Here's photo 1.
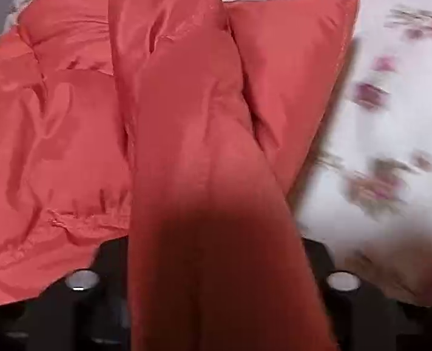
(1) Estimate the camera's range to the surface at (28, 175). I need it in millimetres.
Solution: 157
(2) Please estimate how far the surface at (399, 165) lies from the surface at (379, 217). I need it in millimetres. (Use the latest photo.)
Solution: 24
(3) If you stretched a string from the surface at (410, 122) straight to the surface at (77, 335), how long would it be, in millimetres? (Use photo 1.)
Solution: 148
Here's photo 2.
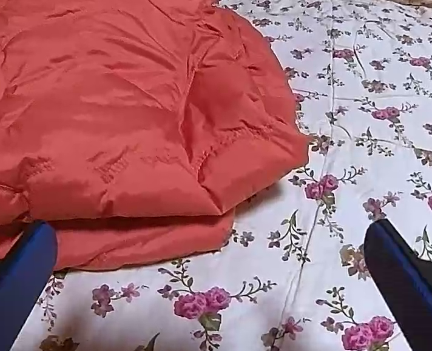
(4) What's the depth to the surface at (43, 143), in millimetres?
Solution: 174
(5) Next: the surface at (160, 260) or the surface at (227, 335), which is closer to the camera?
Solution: surface at (227, 335)
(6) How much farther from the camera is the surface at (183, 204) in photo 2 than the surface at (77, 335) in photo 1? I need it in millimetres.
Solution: 132
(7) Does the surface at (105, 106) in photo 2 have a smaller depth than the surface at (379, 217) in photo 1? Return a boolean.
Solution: false
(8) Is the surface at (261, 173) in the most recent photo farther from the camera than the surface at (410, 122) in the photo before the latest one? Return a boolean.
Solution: true
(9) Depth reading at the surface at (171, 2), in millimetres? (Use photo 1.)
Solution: 134
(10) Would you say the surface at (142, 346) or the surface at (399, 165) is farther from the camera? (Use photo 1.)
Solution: surface at (399, 165)
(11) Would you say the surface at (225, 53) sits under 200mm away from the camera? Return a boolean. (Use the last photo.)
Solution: false
